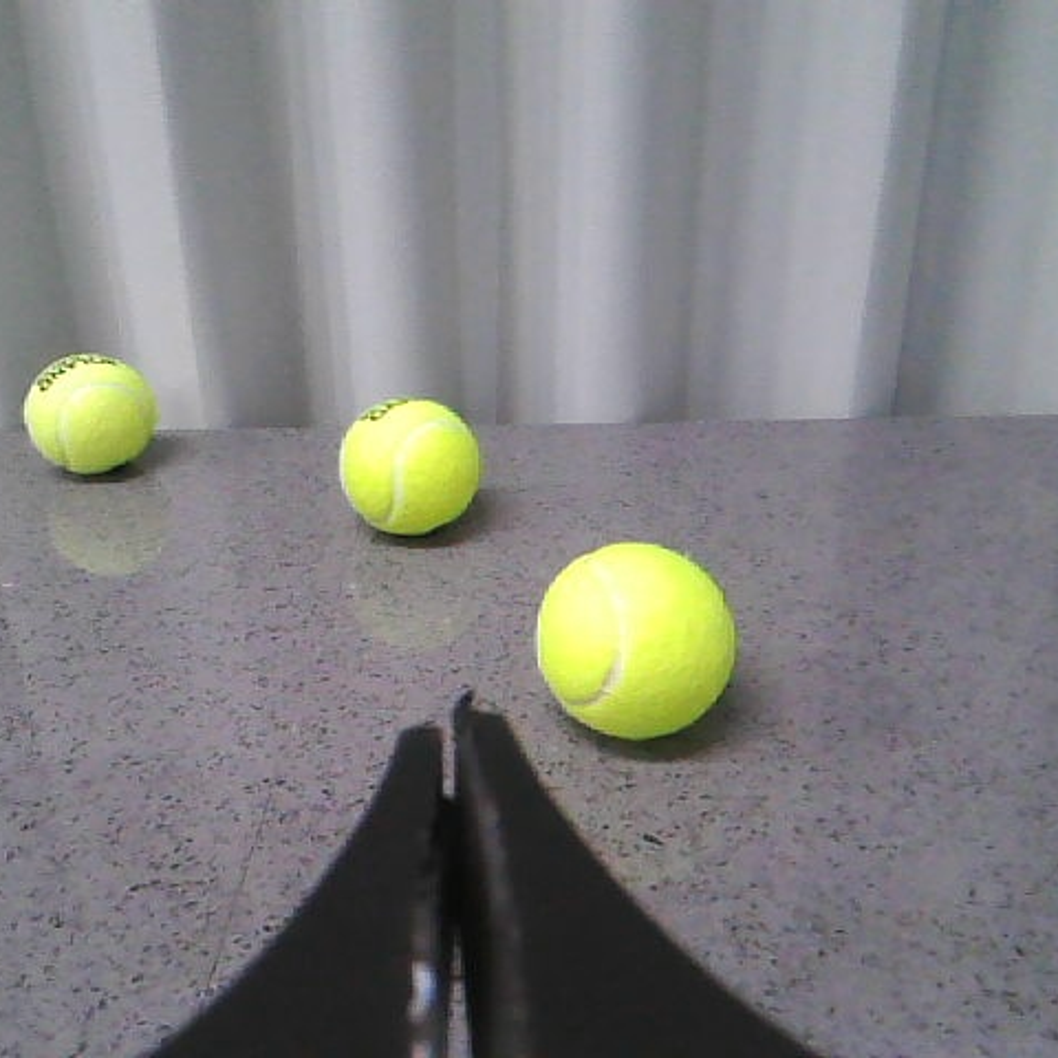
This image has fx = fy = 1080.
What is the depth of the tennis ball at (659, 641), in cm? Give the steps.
Actual size ≈ 6.6 cm
Edge pixels: (538, 641), (737, 641)
Apparent size = 737 − 538 = 199 px
Distance from the camera = focal length × actual size / apparent size = 1080 × 6.6 / 199 = 35.8 cm
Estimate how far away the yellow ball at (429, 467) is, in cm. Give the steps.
Actual size ≈ 6.8 cm
Edge pixels: (340, 467), (481, 467)
Apparent size = 481 − 340 = 141 px
Distance from the camera = focal length × actual size / apparent size = 1080 × 6.8 / 141 = 52.1 cm
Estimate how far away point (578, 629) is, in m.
0.361
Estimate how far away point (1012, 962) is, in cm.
28.8
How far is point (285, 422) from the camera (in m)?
0.713
